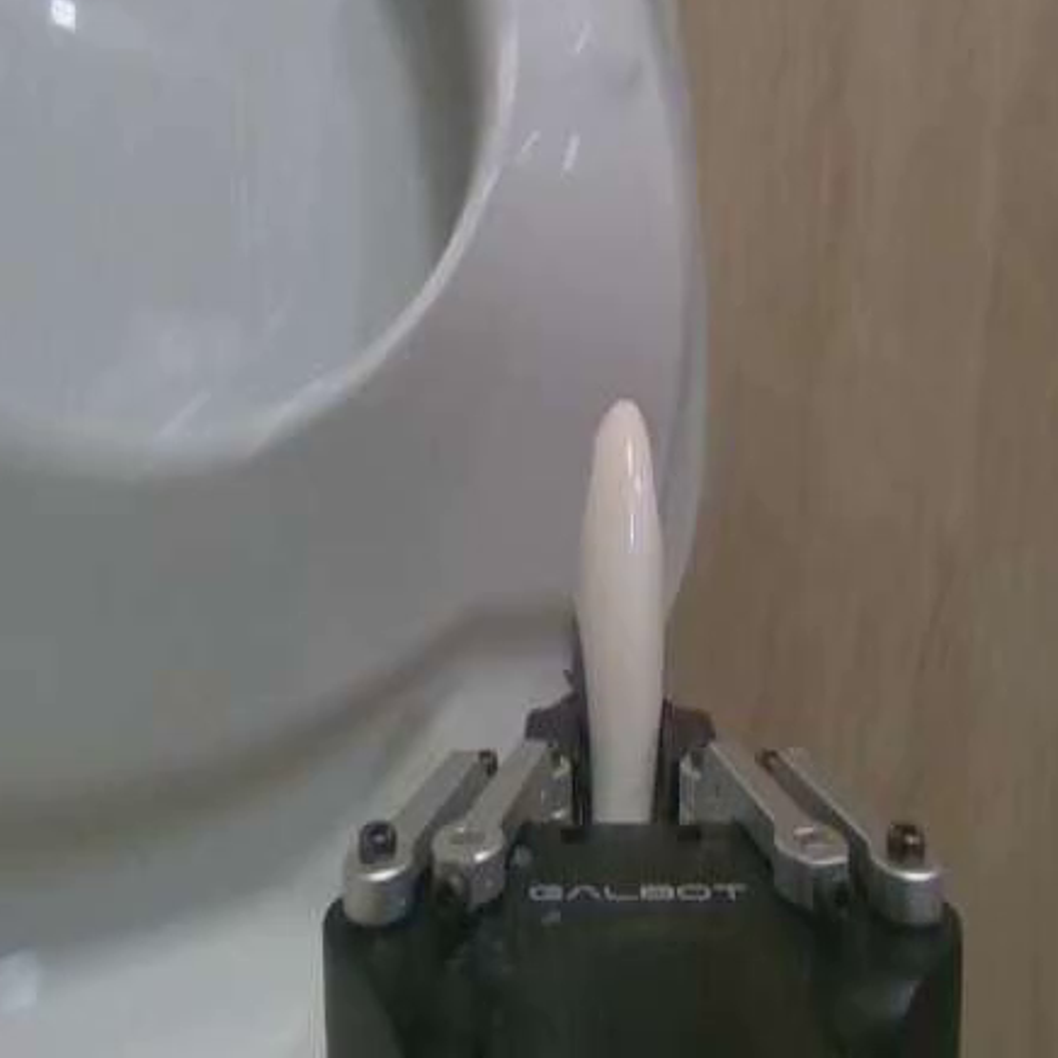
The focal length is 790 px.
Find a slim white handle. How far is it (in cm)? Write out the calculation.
Pixel: (619, 537)
Edge pixels: (578, 612), (661, 610)
Size in the image = √((661 − 578)² + (612 − 610)²) = 83 px
True size ≈ 1.8 cm
Distance = focal length × true size / size in the image = 790 × 1.8 / 83 = 17.1 cm
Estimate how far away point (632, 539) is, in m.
0.175
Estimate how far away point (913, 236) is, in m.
0.484
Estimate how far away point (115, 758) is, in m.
0.197
